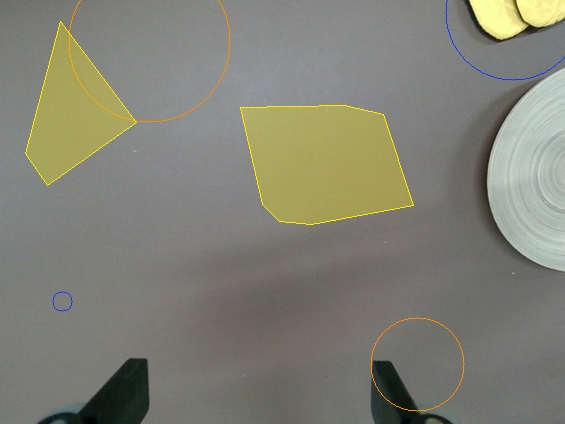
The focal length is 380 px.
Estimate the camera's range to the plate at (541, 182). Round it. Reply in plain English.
I'd say 55 centimeters.
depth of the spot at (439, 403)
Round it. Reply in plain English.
The spot at (439, 403) sits about 61 centimeters away.
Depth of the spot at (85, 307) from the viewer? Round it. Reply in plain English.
I'd say 58 centimeters.
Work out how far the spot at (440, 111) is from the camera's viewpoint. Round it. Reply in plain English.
It's roughly 55 centimeters from the lens.
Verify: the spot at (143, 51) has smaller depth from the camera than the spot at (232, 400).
yes
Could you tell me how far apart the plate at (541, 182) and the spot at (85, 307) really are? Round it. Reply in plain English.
Estimated: 72 centimeters.
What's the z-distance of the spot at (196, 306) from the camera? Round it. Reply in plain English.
I'd estimate 58 centimeters.
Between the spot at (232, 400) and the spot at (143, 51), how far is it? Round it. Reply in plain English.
About 55 centimeters.
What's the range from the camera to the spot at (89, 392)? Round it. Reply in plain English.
I'd say 60 centimeters.
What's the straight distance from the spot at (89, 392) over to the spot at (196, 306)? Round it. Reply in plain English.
23 centimeters
